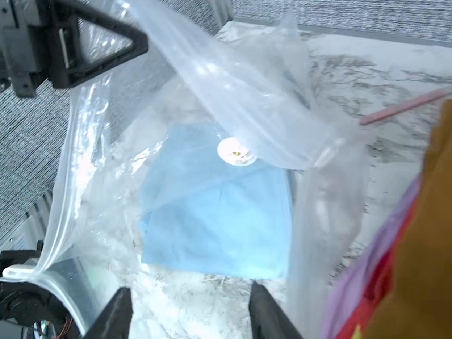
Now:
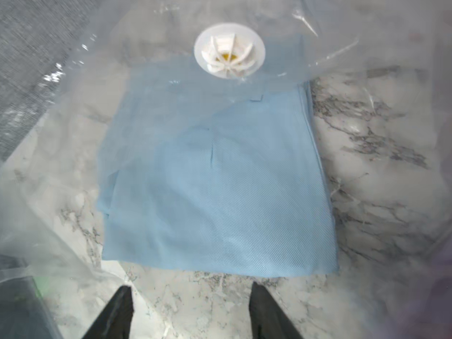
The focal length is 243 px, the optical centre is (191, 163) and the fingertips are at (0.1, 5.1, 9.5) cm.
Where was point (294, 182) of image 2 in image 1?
[275, 215]
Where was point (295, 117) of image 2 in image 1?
[280, 177]
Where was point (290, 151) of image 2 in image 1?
[274, 198]
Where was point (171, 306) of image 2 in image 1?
[185, 299]
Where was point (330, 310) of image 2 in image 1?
[294, 305]
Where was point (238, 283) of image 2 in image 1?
[234, 284]
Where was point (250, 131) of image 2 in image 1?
[248, 180]
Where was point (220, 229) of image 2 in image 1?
[223, 245]
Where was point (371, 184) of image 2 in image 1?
[327, 221]
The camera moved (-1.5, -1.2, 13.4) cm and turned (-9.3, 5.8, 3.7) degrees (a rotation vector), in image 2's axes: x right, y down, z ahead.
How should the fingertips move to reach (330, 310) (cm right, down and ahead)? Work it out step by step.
In image 1: (294, 305)
Lens distortion: small
With the camera's turn undone = (294, 305) rotated by (9.3, -5.8, -3.7) degrees = (267, 247)
Shift in x = 267 - 330 = -63 px
Pixels from centre = 267 - 191 = 76 px
Depth = (focal length · move right - pixels from centre · move ahead) / shift = (243 · (-1.5) - 76 · 13.4) / (-63) = (-364.5 - 1018.4) / (-63) = -1382.9 / (-63) = 22.0 cm
Right of the camera ≈ 12.7 cm
Down from the camera ≈ 12.4 cm
Offset = (right, down, depth) - fingertips = (12.7, 12.4, 22.0) - (0.1, 5.1, 9.5) = (12.6, 7.3, 12.5) cm
If I closed now, would that point be between the fingertips? no
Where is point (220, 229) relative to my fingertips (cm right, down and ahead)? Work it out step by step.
In image 1: (223, 245)
Lens distortion: small, but non-square pixels can throw off triangulation
Estimated depth ≈ 25.7 cm
Right of the camera ≈ 3.1 cm
Down from the camera ≈ 6.5 cm
Offset = (right, down, depth) - fingertips = (3.1, 6.5, 25.7) - (0.1, 5.1, 9.5) = (3.0, 1.4, 16.2) cm
If I closed now, would that point be between the fingertips? no
